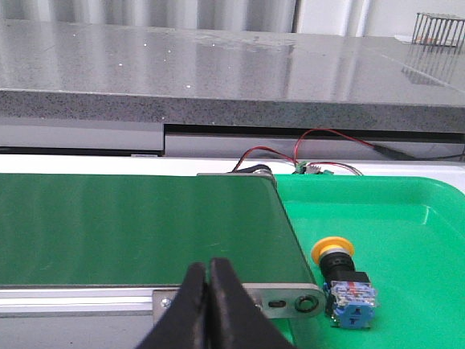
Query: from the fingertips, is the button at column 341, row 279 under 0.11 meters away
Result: No
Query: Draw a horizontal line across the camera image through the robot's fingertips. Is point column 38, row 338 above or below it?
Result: Below
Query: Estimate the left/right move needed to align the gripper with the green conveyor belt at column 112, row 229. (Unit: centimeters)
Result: 7.6 centimeters to the left
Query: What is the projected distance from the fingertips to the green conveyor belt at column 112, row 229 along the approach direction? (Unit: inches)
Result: About 6.8 inches
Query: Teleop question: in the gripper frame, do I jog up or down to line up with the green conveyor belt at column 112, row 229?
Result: Down
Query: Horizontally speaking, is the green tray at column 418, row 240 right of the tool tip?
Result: Yes
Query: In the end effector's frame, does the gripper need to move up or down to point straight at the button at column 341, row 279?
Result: Down
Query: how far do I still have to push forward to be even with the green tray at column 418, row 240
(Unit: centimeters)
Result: About 27.5 centimeters
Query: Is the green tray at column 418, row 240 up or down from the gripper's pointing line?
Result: Down
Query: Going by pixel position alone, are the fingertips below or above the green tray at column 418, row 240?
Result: Below
